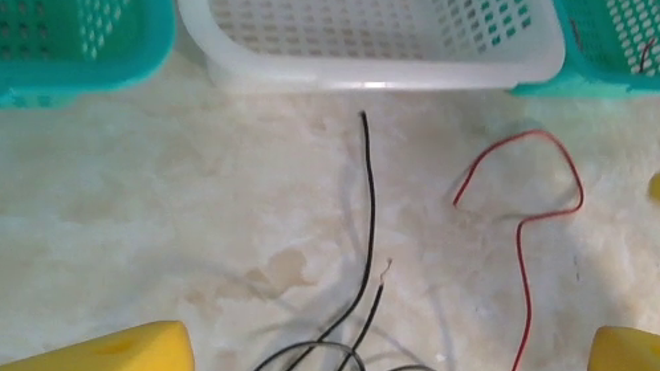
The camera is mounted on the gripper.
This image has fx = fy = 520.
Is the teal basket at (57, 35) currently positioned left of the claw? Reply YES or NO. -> YES
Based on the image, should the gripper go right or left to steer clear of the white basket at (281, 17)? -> right
